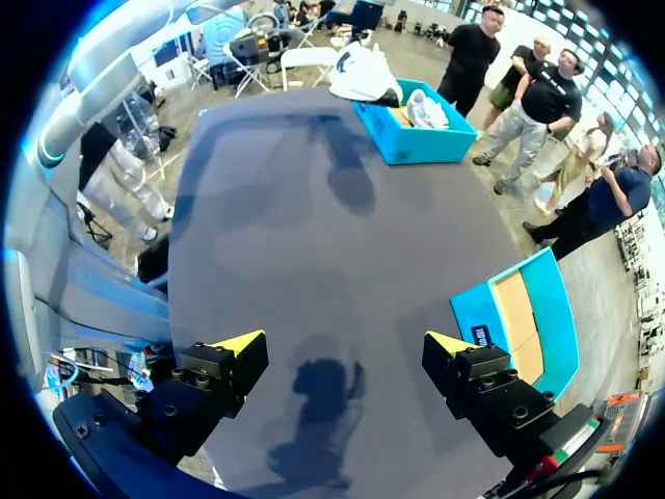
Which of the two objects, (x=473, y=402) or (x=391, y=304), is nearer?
(x=473, y=402)

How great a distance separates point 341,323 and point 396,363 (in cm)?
14.1

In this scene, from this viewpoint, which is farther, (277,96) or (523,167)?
(523,167)

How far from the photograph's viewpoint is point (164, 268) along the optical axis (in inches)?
33.70

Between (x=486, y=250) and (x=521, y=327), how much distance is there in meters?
0.250

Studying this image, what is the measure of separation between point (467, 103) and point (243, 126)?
1868 millimetres

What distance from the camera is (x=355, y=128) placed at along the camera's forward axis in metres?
0.658

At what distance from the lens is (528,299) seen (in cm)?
47.1

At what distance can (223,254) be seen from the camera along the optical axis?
448mm

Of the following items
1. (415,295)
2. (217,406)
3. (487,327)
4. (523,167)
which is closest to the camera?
(217,406)

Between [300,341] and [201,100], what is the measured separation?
3561 millimetres

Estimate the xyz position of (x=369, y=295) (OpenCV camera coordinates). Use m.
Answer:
(0.047, 0.084, 0.448)

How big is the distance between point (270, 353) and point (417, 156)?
640 millimetres

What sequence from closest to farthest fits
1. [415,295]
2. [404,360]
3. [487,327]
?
[487,327] < [404,360] < [415,295]

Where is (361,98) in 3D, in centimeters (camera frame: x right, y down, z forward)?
(2.2, -24.3, 27.5)

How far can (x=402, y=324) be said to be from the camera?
0.430 metres

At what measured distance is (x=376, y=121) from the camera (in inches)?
22.69

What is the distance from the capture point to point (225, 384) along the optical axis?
0.206 ft

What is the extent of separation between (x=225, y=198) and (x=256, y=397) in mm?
487

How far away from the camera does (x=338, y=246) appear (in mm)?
483

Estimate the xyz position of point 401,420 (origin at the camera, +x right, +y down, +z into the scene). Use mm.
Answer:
(114, 341, 348)

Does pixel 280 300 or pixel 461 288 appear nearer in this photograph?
pixel 280 300

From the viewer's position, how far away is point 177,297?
0.393m
